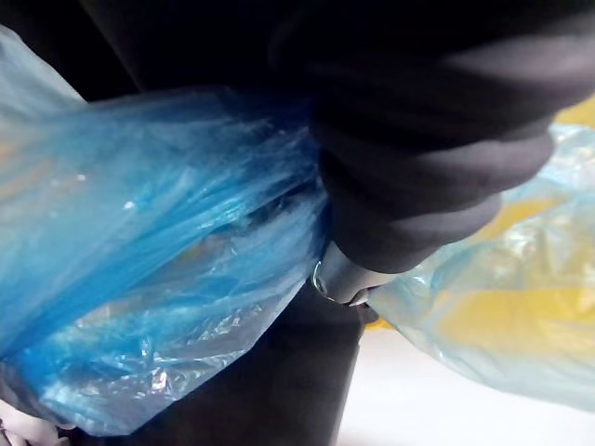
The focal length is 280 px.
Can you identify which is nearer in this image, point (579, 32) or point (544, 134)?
point (579, 32)

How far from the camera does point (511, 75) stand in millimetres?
74

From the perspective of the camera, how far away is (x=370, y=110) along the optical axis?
0.085 metres

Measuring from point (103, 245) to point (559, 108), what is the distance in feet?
0.432

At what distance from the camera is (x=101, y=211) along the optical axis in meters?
0.068

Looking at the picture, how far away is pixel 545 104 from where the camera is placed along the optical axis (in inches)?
3.17

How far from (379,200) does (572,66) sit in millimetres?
64

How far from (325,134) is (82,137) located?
0.058 m

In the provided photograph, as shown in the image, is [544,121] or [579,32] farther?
[544,121]

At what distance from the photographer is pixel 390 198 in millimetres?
73

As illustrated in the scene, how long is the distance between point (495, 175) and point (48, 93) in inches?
5.81

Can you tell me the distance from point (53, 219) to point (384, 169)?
0.077 meters

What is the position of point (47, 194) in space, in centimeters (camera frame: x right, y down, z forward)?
(-5.8, -0.8, 6.4)

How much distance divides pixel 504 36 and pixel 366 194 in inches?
2.05

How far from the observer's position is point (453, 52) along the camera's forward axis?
2.63 inches

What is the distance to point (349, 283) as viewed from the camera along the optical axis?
0.334ft

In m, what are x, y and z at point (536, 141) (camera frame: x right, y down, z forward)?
(0.092, -0.035, 0.111)

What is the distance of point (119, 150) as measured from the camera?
0.071 m

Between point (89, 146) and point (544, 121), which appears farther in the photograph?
point (544, 121)

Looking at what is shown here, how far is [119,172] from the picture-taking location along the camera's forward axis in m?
0.074

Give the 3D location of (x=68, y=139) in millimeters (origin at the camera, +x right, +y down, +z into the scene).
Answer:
(-55, -21, 65)
